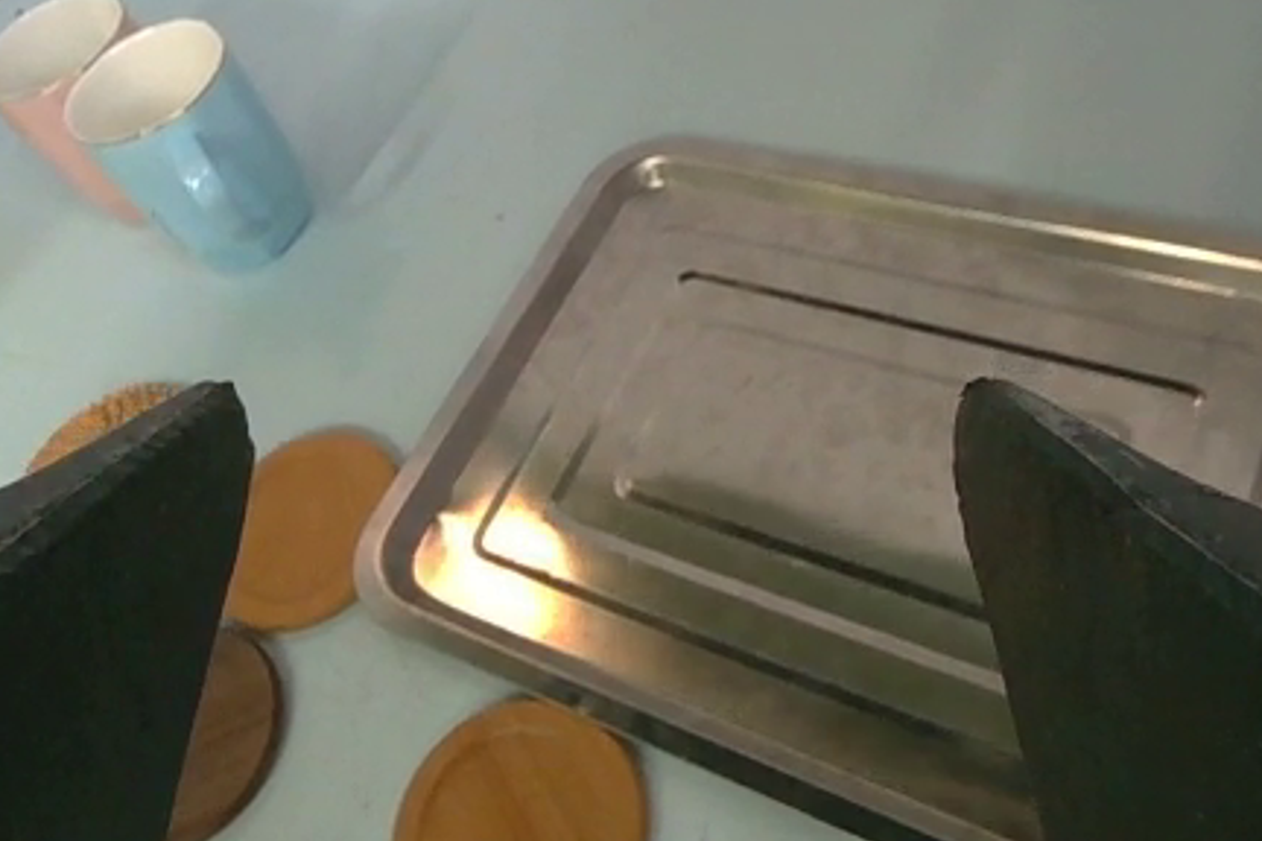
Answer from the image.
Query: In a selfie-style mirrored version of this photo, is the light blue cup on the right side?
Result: yes
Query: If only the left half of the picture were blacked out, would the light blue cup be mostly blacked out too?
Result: yes
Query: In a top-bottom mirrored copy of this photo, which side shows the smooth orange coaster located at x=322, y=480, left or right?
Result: left
